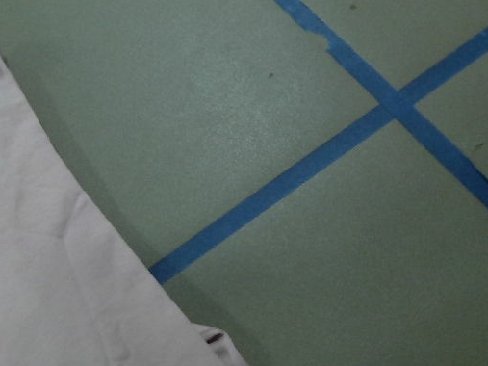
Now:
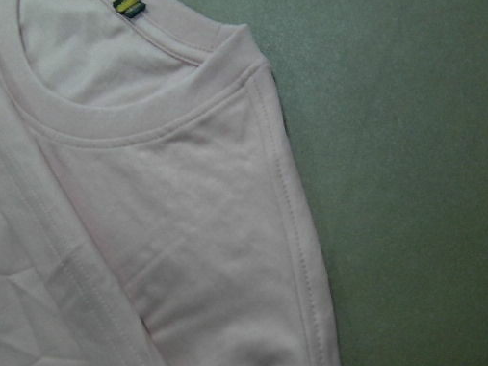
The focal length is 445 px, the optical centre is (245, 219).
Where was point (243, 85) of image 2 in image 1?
out of view
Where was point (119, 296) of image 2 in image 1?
out of view
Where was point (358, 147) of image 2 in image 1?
out of view
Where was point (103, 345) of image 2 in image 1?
out of view
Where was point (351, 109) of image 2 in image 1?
out of view
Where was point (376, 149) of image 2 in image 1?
out of view
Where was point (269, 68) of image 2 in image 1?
out of view
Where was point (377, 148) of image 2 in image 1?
out of view
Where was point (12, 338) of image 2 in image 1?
out of view
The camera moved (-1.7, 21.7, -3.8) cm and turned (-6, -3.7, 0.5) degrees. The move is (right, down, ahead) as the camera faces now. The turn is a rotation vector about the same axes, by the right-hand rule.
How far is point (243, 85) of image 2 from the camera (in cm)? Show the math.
Match in image 1: out of view, so can't triangulate
Estimated depth ≈ 19.4 cm
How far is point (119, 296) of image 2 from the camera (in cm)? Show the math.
Match in image 1: out of view, so can't triangulate
Estimated depth ≈ 18.1 cm
